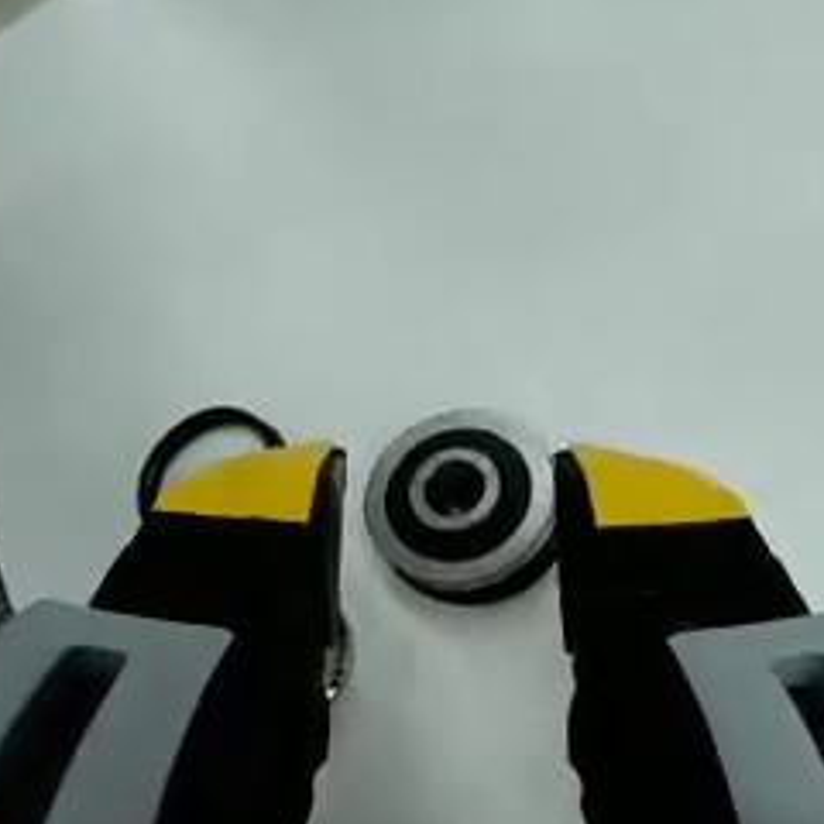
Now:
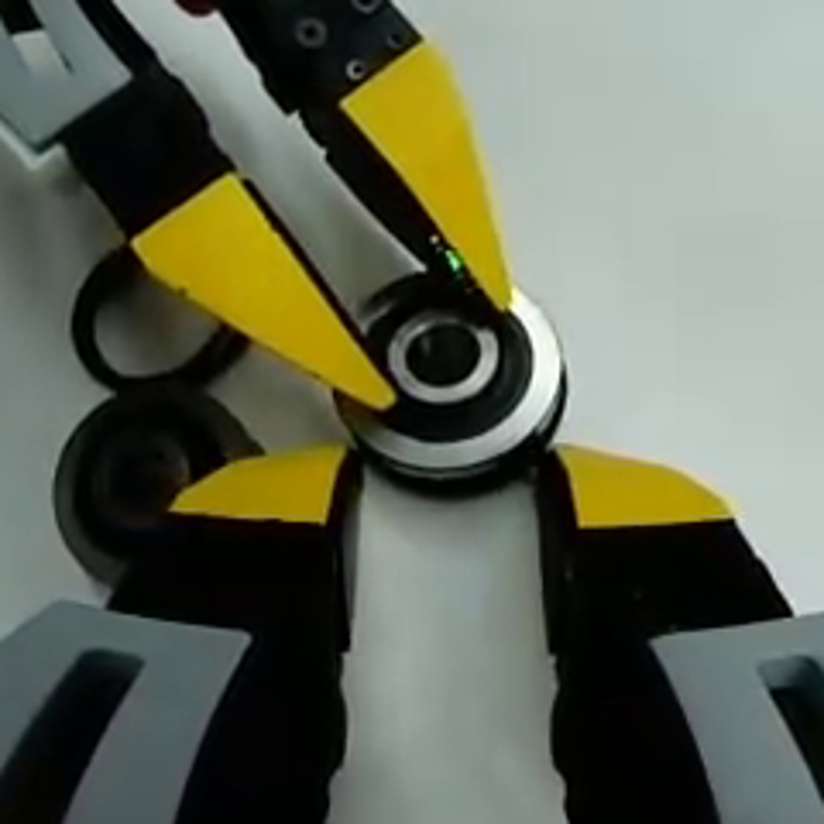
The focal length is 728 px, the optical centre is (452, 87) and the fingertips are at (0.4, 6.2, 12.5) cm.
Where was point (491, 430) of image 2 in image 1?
[501, 545]
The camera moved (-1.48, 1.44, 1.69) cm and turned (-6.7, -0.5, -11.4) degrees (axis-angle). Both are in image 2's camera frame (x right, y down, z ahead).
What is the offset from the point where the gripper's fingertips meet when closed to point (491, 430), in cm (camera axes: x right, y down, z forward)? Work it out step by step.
In image 1: (501, 545)
Lens distortion: too large to triangulate
Depth ≈ 11.3 cm
Right of the camera ≈ 0.7 cm
Down from the camera ≈ 5.8 cm
Offset = (right, down, depth) − fingertips = (0.7, 5.8, 11.3) − (0.4, 6.2, 12.5) = (0.3, -0.4, -1.2) cm
Would the fingertips close on that exact spot? yes
